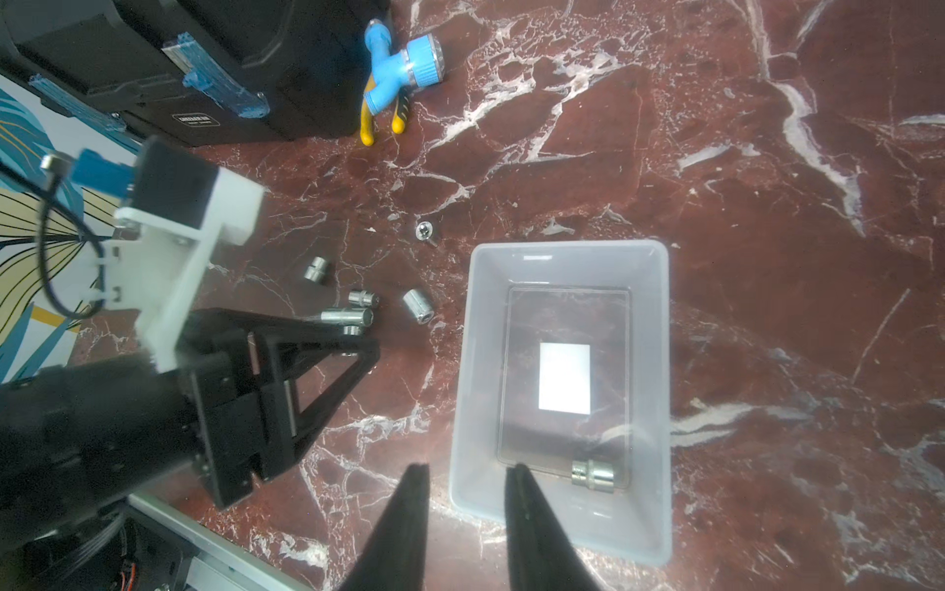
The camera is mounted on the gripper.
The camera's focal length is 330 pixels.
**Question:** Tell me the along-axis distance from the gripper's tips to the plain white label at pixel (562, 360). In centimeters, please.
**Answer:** 13.8 centimetres.

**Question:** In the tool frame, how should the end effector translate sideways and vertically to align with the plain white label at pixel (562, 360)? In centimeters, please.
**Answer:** 7.2 centimetres to the right and 6.6 centimetres down.

